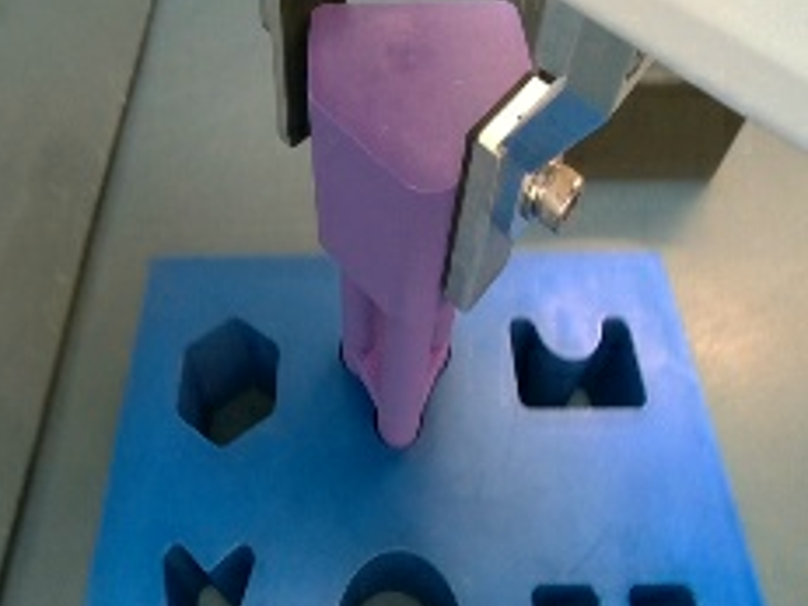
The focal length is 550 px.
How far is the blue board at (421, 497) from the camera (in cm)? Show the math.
Real size ≈ 22.5 cm
Endpoints: (110, 497), (729, 497)
Size in the image = 729 - 110 = 619 px
Distance from the camera = focal length × real size / size in the image = 550 × 22.5 / 619 = 20.0 cm
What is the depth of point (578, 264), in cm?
23.9
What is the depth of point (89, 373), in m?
0.277
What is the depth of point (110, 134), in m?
0.339
